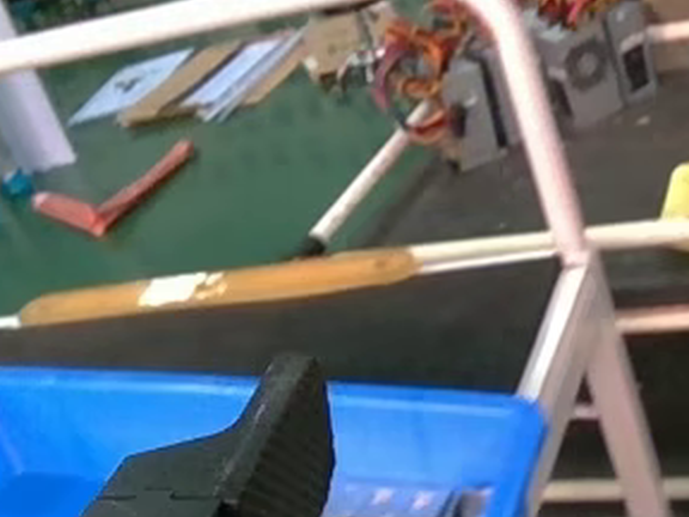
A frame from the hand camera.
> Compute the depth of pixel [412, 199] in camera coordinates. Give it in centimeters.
about 175.8 centimeters
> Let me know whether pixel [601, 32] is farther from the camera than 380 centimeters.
no
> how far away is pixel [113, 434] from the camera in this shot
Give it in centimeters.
about 64.6 centimeters
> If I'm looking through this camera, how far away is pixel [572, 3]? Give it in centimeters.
about 183.0 centimeters
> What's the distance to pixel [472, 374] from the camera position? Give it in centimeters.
about 79.6 centimeters
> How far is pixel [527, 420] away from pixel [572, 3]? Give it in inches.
about 55.9 inches
